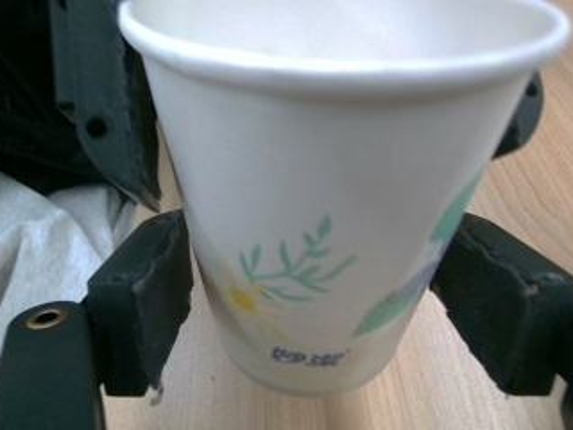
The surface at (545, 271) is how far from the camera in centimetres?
6.9
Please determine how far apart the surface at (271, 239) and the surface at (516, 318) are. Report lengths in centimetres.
4.5
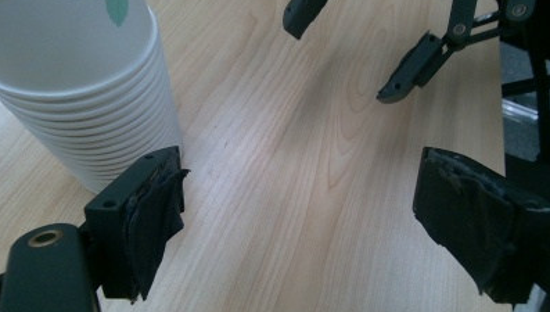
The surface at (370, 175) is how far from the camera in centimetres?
22.1
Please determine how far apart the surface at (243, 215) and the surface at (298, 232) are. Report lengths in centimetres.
3.7
